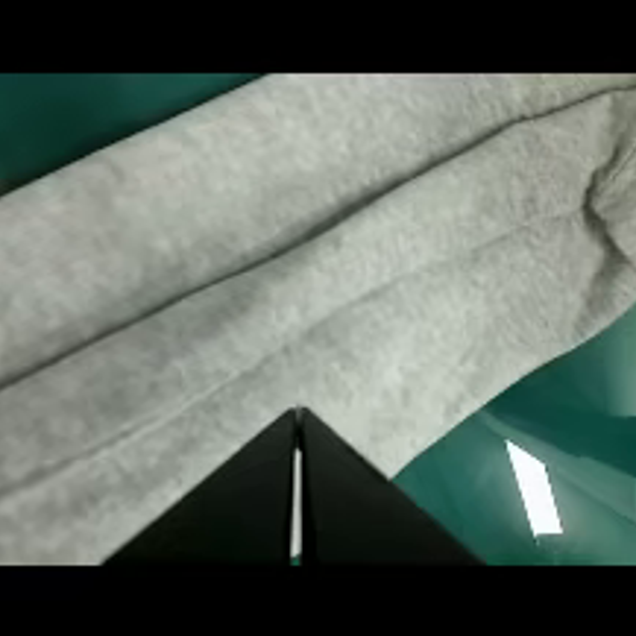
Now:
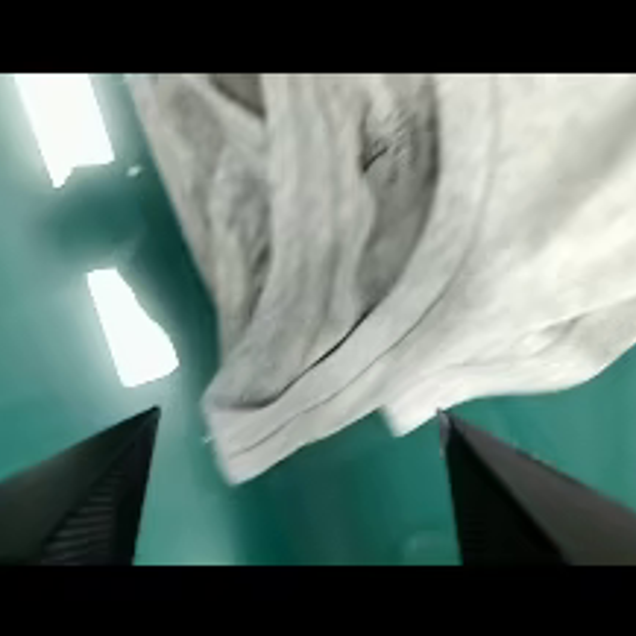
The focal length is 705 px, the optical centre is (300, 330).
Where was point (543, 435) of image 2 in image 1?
out of view
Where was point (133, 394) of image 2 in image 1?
out of view
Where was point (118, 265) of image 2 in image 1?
out of view
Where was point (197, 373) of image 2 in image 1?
out of view
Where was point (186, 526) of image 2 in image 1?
out of view
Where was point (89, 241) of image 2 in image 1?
out of view
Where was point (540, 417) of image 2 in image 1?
out of view
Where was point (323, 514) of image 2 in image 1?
out of view
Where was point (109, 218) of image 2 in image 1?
out of view
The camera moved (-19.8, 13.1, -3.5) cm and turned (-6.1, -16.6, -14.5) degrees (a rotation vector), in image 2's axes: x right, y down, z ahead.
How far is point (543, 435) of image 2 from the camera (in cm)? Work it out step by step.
In image 1: out of view, so can't triangulate
Depth by eye ≈ 33.4 cm
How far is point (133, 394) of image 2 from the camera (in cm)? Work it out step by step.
In image 1: out of view, so can't triangulate
Depth by eye ≈ 28.8 cm
